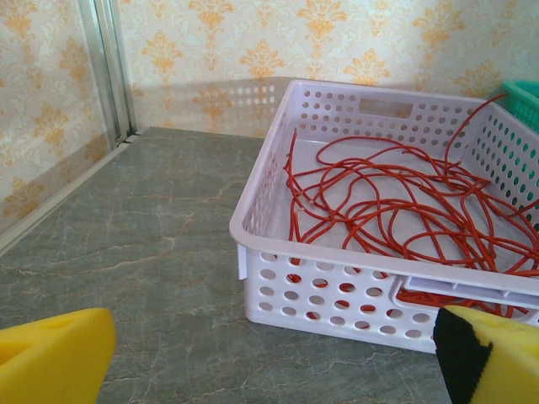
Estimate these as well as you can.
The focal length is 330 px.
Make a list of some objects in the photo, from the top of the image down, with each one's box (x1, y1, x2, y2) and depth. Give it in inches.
1. white plastic basket: [230, 81, 539, 353]; 7.1 in
2. green plastic basket: [503, 81, 539, 133]; 14.3 in
3. red cord: [284, 94, 539, 317]; 12.1 in

